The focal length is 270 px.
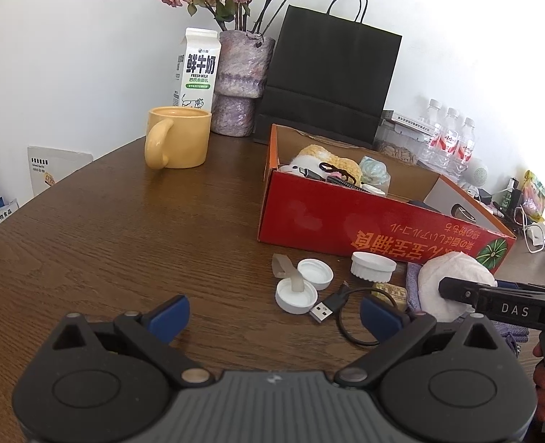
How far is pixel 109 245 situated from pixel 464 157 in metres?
0.786

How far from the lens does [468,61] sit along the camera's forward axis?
19.49 inches

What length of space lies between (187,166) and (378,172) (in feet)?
0.928

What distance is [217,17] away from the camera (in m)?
0.434

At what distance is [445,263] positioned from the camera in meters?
0.220

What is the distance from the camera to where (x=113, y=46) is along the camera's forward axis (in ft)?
1.862

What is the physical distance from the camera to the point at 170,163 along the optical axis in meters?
0.353

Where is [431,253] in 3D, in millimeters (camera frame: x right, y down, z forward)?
(169, 33, 249)

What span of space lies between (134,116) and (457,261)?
822 millimetres

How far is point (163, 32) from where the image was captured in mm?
551

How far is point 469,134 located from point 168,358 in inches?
31.78

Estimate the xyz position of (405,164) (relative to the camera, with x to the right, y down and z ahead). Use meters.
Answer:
(0.236, -0.103, 0.428)

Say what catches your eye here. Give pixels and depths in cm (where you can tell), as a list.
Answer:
- white ribbed ramekin (373, 266): 21.0 cm
- black USB cable (334, 307)

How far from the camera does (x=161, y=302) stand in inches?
6.47

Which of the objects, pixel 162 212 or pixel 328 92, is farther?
pixel 328 92

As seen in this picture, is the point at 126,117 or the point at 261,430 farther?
the point at 126,117

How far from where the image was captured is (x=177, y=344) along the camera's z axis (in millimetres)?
140

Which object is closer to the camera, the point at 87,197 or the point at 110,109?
the point at 87,197
